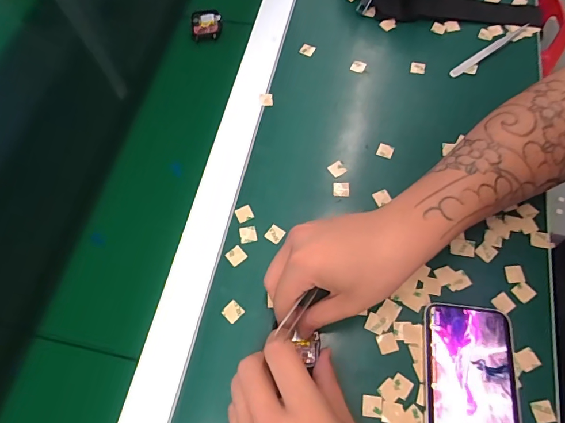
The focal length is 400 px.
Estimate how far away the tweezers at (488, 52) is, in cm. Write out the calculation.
Opposite edges: (450, 76), (528, 25)
Physical size parallel to the image plane ≈ 10.9 cm
Size in pixels = √((528 − 450)² + (76 − 25)²) = 93 px
Depth = focal length × physical size / size in pixels = 400 × 10.9 / 93 = 46.9 cm
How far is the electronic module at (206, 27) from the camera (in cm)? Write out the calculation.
Opposite edges: (190, 25), (222, 25)
Physical size parallel to the image plane ≈ 4.0 cm
Size in pixels = 222 − 190 = 32 px
Depth = focal length × physical size / size in pixels = 400 × 4.0 / 32 = 50.0 cm
